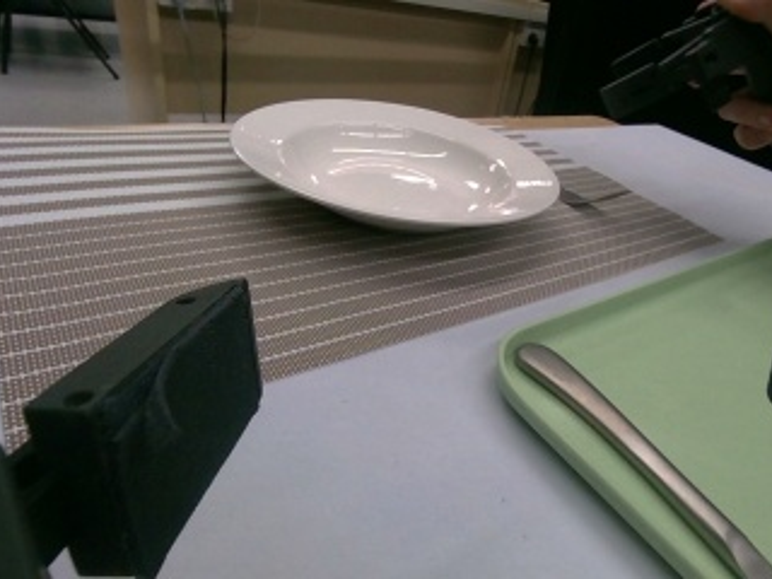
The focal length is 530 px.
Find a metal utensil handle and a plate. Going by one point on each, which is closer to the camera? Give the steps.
Metal utensil handle: at (539, 358), depth ≈ 23.2 cm
Plate: at (399, 165), depth ≈ 39.8 cm
Compare the depths: 23.2 < 39.8
Closer: metal utensil handle
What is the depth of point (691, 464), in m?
0.21
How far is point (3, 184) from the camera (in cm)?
28.3
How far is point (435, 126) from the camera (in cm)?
42.4
